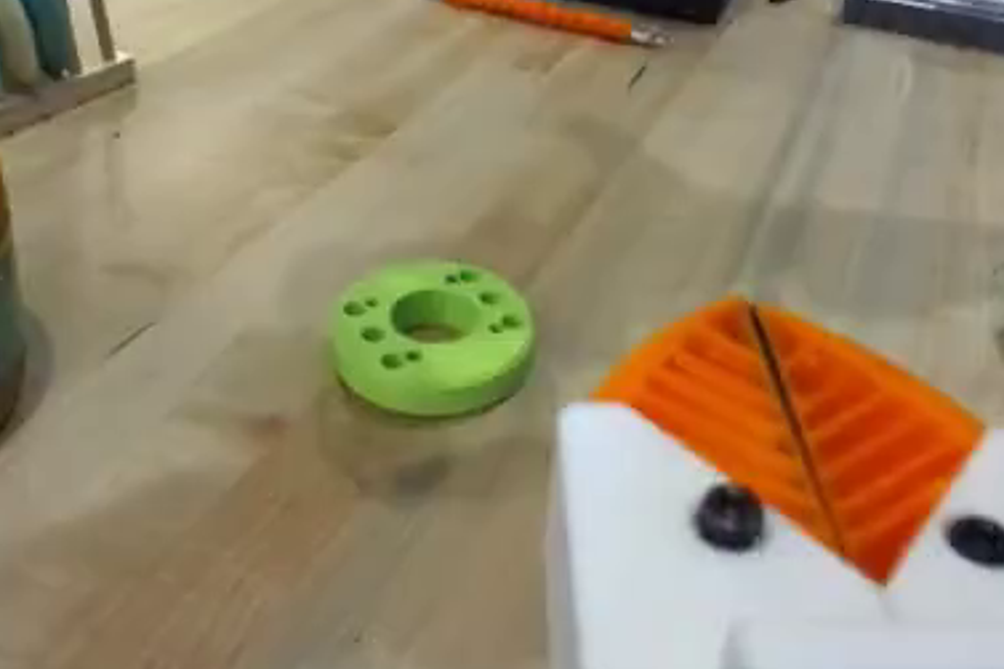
Input: How wide is the lime-green disc from the gripper's point of view? Use a full sentence.
Output: The span of the lime-green disc from edge to edge is 0.085 m.
